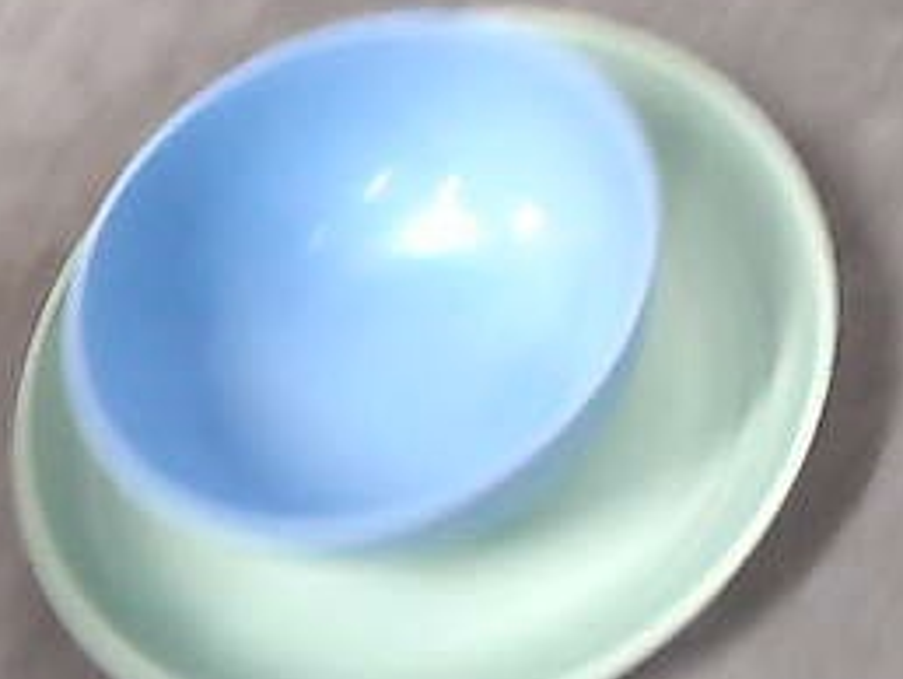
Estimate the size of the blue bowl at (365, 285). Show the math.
Physical size ≈ 12.4 cm
Edge pixels: (276, 541), (451, 16)
Size in the image = sqrt((451 - 276)^2 + (541 - 16)^2) = 553 px
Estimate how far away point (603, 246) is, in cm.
34.6
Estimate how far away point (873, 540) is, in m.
0.341
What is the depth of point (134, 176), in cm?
36.9
